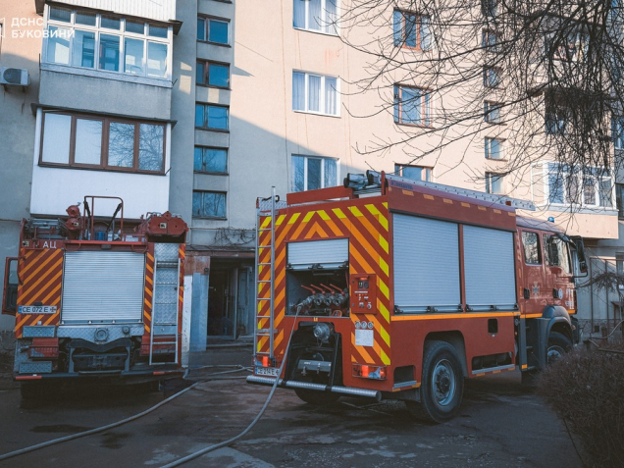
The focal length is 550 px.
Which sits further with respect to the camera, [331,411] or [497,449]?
[331,411]

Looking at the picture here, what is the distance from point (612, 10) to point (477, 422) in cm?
530

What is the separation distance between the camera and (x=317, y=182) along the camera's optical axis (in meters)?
19.9

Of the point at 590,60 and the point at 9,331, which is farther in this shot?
the point at 9,331

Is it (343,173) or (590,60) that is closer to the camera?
(590,60)

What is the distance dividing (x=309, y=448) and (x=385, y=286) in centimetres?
211

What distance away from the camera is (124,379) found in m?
8.90

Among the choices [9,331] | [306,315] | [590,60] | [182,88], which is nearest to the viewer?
[590,60]

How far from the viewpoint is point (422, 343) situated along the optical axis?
711 cm

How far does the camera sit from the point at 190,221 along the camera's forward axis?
701 inches

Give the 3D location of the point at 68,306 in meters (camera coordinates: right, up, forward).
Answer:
(-4.09, -1.22, 9.13)

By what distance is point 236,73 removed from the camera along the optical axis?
19.0 meters

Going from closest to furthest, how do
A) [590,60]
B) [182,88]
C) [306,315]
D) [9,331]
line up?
[590,60]
[306,315]
[9,331]
[182,88]

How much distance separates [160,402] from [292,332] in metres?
2.82

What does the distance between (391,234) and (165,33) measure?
13.2m

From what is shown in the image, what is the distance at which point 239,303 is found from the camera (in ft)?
62.8

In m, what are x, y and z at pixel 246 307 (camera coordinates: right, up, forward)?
(-2.27, -2.56, 18.99)

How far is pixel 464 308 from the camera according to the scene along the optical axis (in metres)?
8.03

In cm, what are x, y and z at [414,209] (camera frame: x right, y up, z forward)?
(138, 33, 736)

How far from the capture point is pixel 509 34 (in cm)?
646

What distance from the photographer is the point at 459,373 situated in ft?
25.3

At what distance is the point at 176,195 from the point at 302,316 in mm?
11097

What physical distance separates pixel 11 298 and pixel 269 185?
35.0ft
